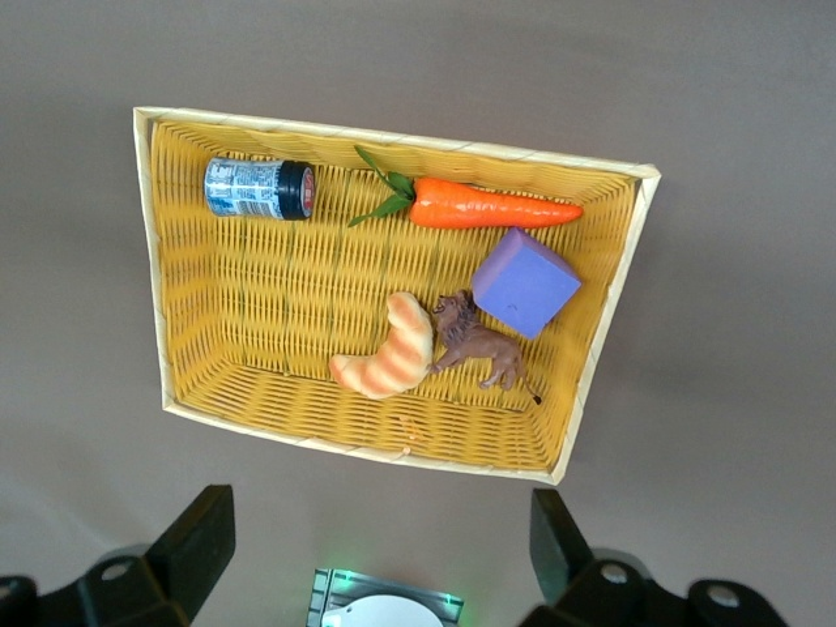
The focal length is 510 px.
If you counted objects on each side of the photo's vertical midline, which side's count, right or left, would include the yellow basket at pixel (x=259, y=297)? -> Left
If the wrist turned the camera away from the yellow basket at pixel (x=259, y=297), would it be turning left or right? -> Right
